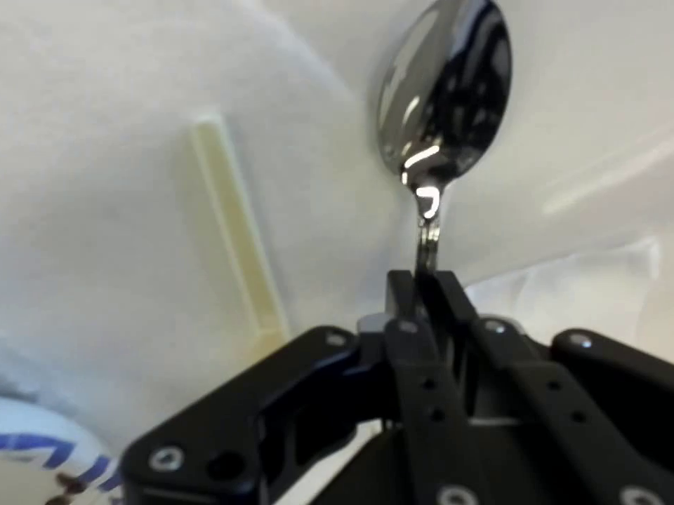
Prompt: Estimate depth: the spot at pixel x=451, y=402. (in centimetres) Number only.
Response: 9.2

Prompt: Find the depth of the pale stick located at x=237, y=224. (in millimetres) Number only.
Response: 160

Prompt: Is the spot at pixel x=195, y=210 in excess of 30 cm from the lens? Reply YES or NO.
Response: NO

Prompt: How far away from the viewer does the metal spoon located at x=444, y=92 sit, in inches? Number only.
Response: 5.3

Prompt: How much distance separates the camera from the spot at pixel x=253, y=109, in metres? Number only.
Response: 0.138

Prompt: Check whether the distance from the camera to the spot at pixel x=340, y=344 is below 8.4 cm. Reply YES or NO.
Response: NO

